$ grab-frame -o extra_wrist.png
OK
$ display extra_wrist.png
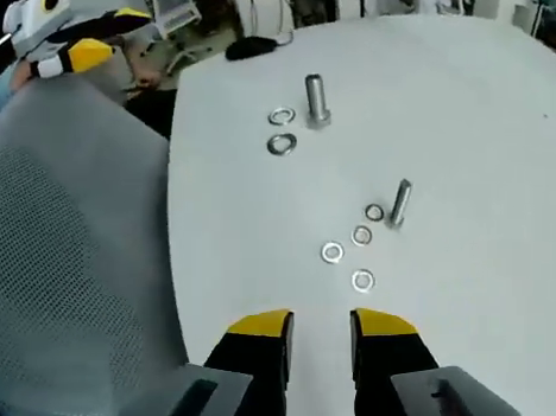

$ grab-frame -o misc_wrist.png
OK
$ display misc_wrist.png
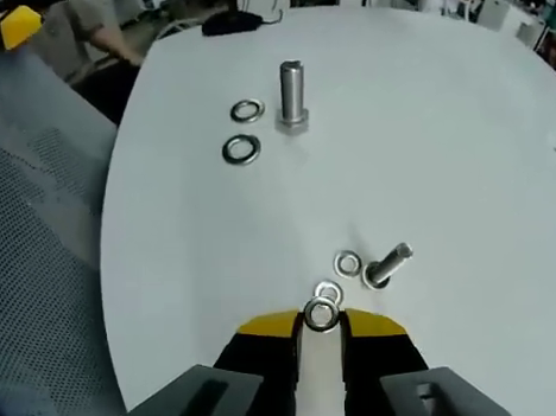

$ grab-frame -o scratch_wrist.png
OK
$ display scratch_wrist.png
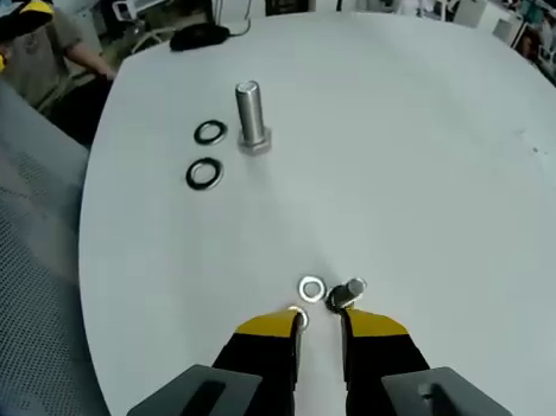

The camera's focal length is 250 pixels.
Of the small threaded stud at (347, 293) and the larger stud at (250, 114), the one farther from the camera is the larger stud.
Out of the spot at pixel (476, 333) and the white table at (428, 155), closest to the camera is the spot at pixel (476, 333).
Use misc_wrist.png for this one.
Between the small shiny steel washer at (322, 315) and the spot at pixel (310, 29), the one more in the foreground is the small shiny steel washer at (322, 315).
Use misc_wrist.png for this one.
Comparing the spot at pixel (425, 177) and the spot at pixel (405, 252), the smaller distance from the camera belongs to the spot at pixel (405, 252).
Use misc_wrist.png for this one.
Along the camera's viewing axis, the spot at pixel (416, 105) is 23.4 centimeters out.
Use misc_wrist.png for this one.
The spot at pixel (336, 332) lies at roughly 14.4 centimeters from the camera.
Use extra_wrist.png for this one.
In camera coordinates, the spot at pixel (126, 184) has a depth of 27.4 centimeters.
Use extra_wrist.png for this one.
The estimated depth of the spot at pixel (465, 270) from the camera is 16.5 centimeters.
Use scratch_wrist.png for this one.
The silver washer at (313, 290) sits 16.5 centimeters from the camera.
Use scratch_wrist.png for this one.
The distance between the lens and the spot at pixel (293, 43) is 33.7 centimeters.
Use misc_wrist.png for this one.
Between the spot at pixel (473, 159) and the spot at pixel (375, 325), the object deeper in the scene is the spot at pixel (473, 159).
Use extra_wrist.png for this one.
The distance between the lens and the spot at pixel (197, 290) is 21.8 centimeters.
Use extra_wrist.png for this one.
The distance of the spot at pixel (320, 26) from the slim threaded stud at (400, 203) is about 52.7 centimeters.
